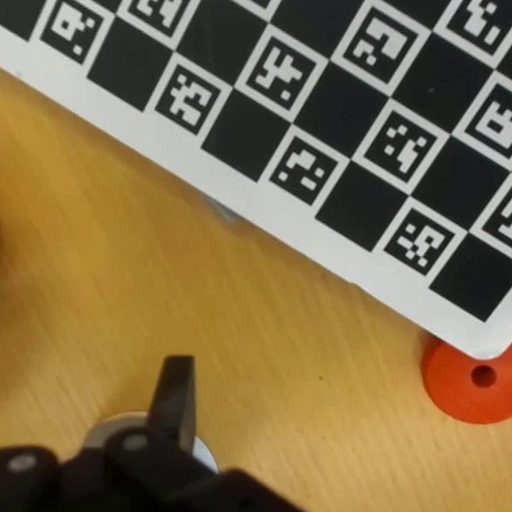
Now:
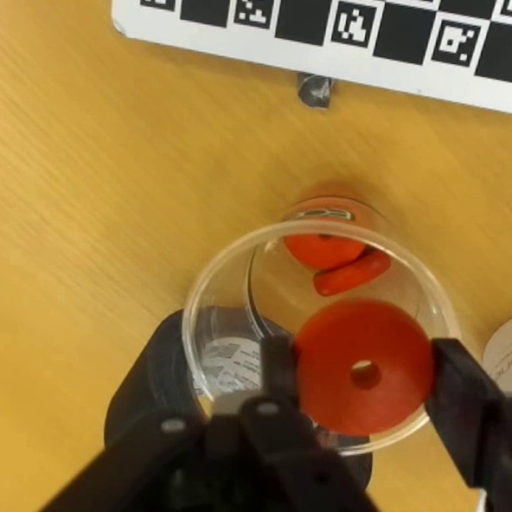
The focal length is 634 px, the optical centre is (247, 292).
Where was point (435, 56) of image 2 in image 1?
[45, 36]
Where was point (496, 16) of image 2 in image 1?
[122, 12]
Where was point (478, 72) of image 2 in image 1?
[92, 75]
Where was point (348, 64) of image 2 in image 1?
out of view
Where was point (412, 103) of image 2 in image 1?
[42, 101]
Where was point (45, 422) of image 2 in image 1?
out of view
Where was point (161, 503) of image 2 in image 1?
on the gripper
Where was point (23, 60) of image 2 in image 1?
out of view
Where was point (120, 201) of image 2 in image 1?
out of view
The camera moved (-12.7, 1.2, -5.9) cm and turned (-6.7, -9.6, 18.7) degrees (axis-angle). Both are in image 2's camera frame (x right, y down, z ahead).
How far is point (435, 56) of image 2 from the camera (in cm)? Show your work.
In image 1: (45, 36)
Lens distortion: small
With the camera's turn undone = (45, 36) rotated by (6.7, 9.6, -18.7) degrees = (67, 25)
Shift in x = 67 − 435 = -368 px
Pixels from centre = 67 − 247 = -180 px
Depth = (focal length × move right − pixels from centre × move ahead) ÷ shift = (634 × (-12.7) − (-180) × (-5.9)) ÷ (-368) = (-8051.8 − 1062) ÷ (-368) = -9113.8 ÷ (-368) = 24.8 cm
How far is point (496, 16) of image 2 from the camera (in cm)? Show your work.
In image 1: (122, 12)
Lens distortion: small
With the camera's turn undone = (122, 12) rotated by (6.7, 9.6, -18.7) degrees = (127, -30)
Shift in x = 127 − 496 = -369 px
Pixels from centre = 127 − 247 = -120 px
Depth = (focal length × move right − pixels from centre × move ahead) ÷ shift = (634 × (-12.7) − (-120) × (-5.9)) ÷ (-369) = (-8051.8 − 708) ÷ (-369) = -8759.8 ÷ (-369) = 23.7 cm
